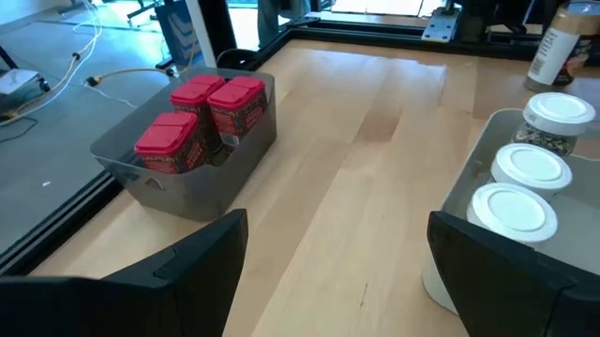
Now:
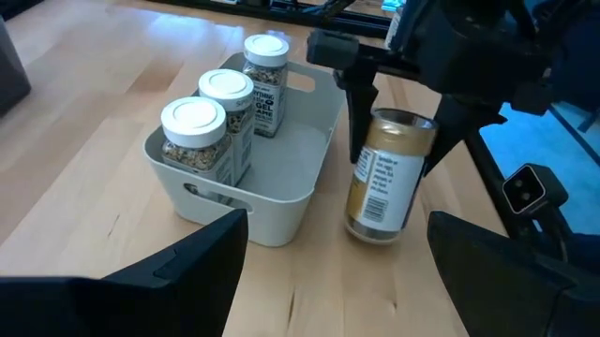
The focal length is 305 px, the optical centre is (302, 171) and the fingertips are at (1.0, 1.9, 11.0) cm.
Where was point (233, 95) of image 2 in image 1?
[550, 184]
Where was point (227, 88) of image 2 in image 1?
[540, 173]
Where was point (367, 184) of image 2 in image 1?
out of view
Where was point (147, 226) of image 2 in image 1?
[397, 302]
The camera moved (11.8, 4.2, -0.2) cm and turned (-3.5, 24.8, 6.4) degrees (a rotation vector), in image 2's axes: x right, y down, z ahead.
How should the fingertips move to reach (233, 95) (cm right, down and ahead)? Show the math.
Same point in image 1: (550, 184)
Lens distortion: small
Corrected for the turn = (550, 184) rotated by (3.5, -24.8, -6.4) degrees = (379, 149)
Parallax in x = 379 - 233 = 146 px
Pixels from centre = 379 - 302 = 77 px
Depth = (focal length × move right - pixels from centre × move ahead) / parallax = (305 × 11.8 - 77 × (-0.2)) / 146 = (3599 - (-15.4)) / 146 = 3614.4 / 146 = 24.8 cm
Right of the camera = (x - centre x) × depth / focal length = (233 - 302) × 24.8 / 305 = -5.6 cm
Down from the camera = (y - centre y) × depth / focal length = (95 - 171) × 24.8 / 305 = -6.2 cm
From the fingertips = (right, down, depth) - fingertips = (-5.6, -6.2, 24.8) - (1.0, 1.9, 11.0) = (-6.6, -8.1, 13.8) cm
Is that point where the fingertips would close? no
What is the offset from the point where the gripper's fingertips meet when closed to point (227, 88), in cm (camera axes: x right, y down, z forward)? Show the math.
Same point in image 1: (540, 173)
Lens distortion: small
Corrected for the turn = (540, 173) rotated by (3.5, -24.8, -6.4) degrees = (372, 140)
Parallax in x = 372 - 227 = 145 px
Pixels from centre = 372 - 302 = 70 px
Depth = (focal length × move right - pixels from centre × move ahead) / parallax = (305 × 11.8 - 70 × (-0.2)) / 145 = (3599 - (-14)) / 145 = 3613 / 145 = 24.9 cm
Right of the camera = (x - centre x) × depth / focal length = (227 - 302) × 24.9 / 305 = -6.1 cm
Down from the camera = (y - centre y) × depth / focal length = (88 - 171) × 24.9 / 305 = -6.8 cm
From the fingertips = (right, down, depth) - fingertips = (-6.1, -6.8, 24.9) - (1.0, 1.9, 11.0) = (-7.1, -8.7, 13.9) cm
Is that point where the fingertips would close? no
